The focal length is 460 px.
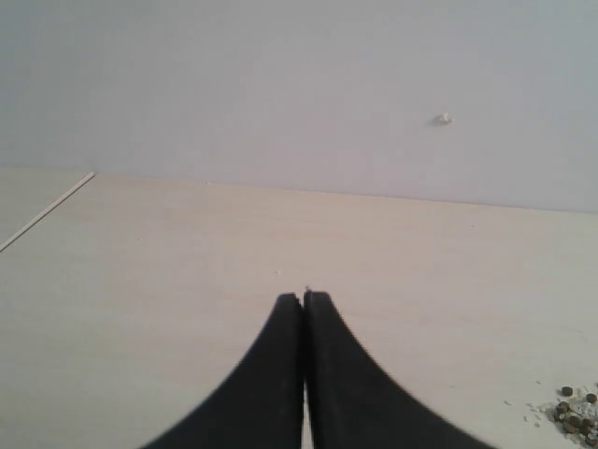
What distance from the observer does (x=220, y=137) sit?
67.1cm

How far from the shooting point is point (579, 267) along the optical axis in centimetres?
55.0

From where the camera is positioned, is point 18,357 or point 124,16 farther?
point 124,16

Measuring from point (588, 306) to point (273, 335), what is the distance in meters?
0.503

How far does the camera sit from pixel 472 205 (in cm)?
68.8

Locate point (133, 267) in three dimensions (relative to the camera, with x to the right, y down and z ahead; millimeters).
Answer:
(-180, 70, 508)

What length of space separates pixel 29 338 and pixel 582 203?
0.713 metres

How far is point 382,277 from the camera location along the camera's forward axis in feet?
1.678

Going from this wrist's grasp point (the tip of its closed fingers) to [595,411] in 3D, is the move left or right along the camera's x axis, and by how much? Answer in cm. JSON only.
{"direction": "right", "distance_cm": 23.2}

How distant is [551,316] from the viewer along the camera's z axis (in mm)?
465

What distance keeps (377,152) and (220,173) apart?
24.0cm

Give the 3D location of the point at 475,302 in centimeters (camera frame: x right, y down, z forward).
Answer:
(18.4, 10.2, 47.9)

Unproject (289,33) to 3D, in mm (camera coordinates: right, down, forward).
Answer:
(-10, -217, 588)

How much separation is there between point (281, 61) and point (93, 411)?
17.71 inches

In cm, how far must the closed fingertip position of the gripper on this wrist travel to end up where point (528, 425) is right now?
31.6

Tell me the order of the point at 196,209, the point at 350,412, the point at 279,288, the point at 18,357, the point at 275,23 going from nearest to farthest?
the point at 350,412
the point at 18,357
the point at 279,288
the point at 275,23
the point at 196,209

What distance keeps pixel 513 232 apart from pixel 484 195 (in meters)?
0.083

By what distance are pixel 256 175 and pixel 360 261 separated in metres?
0.238

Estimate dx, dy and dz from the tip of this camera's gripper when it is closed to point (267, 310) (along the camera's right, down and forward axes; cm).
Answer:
(-3.1, 7.3, 33.4)

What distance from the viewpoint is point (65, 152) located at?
2.321 ft

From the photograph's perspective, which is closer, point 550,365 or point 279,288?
point 550,365

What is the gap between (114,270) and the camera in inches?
19.79

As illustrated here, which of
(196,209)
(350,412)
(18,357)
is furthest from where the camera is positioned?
(196,209)

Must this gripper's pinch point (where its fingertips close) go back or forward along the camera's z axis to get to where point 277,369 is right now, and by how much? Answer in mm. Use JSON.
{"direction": "back", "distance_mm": 39}

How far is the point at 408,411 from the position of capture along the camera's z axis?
2.62 inches

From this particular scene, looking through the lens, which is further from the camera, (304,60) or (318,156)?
(318,156)

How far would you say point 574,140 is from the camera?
630mm
